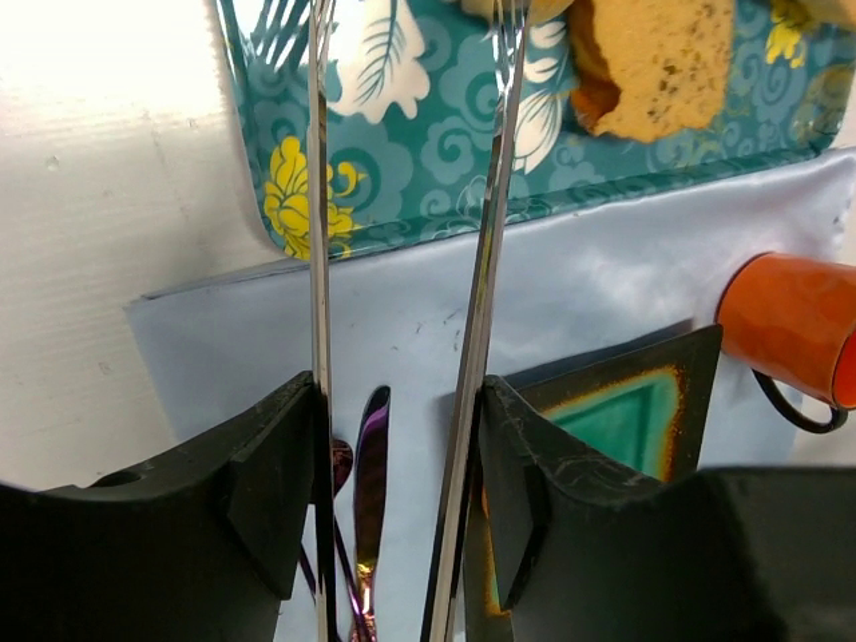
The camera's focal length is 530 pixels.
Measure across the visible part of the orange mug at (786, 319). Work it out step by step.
Physical span ≈ 12.1 cm
Edge pixels: (786, 254), (786, 417)
Apparent span = 417 - 254 = 163 px
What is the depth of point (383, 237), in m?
0.238
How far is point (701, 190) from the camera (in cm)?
30.9
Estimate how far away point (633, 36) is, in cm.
23.5
